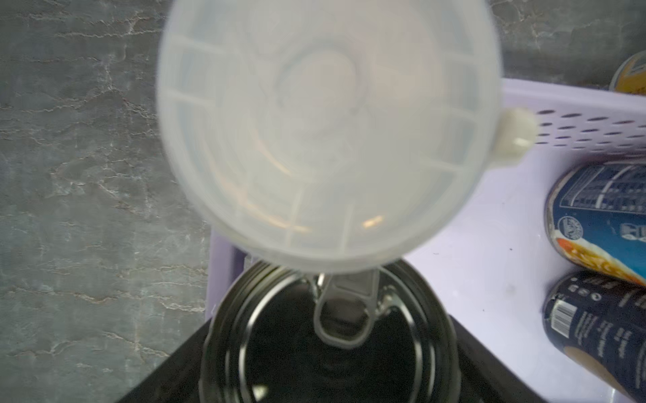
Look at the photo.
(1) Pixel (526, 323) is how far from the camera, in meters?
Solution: 0.195 m
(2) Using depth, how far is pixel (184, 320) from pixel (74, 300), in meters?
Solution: 0.091 m
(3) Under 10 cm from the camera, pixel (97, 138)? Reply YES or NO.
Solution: NO
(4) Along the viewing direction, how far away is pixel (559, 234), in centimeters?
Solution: 18.0 cm
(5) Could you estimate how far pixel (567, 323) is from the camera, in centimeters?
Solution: 17.6 cm
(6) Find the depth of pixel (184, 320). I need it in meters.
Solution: 0.191 m
